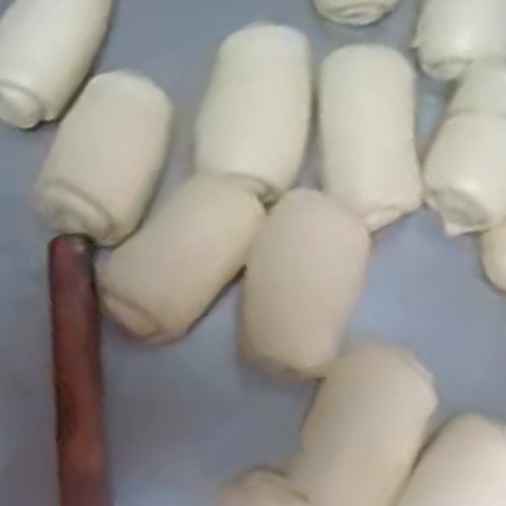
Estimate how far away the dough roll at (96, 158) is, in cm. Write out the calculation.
Endpoints: (134, 73), (69, 234)
Physical size ≈ 9.6 cm
Size in the image = √((134 − 69)² + (234 − 73)²) = 174 px
Focal length ≈ 990 px
Depth = focal length × physical size / size in the image = 990 × 9.6 / 174 = 54.6 cm
